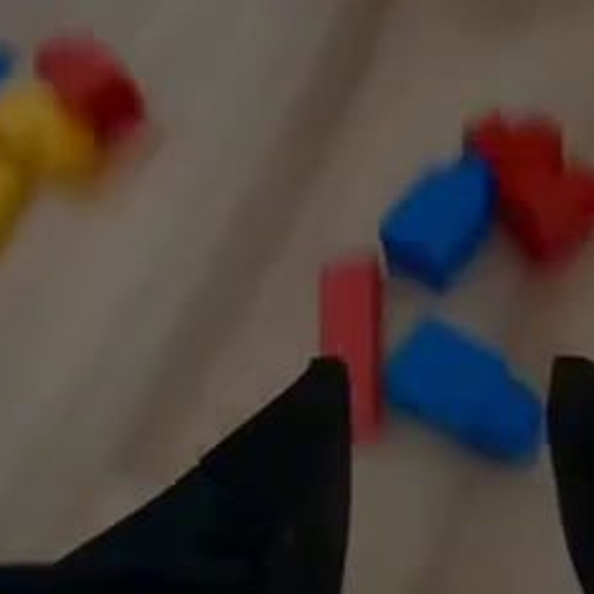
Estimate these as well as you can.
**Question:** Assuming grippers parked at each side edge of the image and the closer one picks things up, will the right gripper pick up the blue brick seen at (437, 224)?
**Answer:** Yes.

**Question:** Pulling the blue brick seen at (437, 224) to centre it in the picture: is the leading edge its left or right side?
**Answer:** Left.

